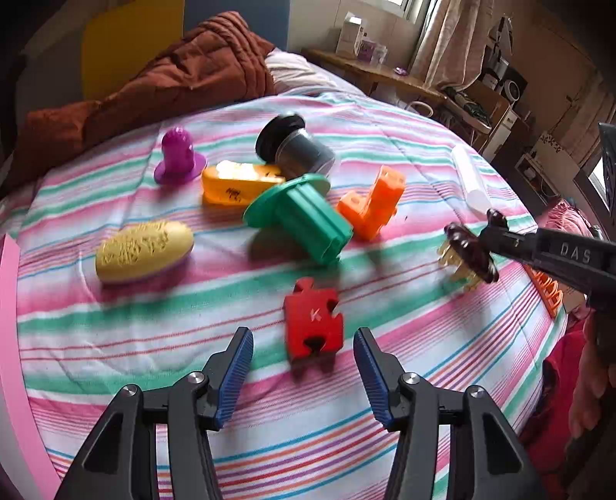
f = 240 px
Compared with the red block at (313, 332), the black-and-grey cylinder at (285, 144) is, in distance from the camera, farther.
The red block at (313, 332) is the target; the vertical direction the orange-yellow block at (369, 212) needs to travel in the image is down.
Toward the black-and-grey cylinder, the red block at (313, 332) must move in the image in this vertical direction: up.
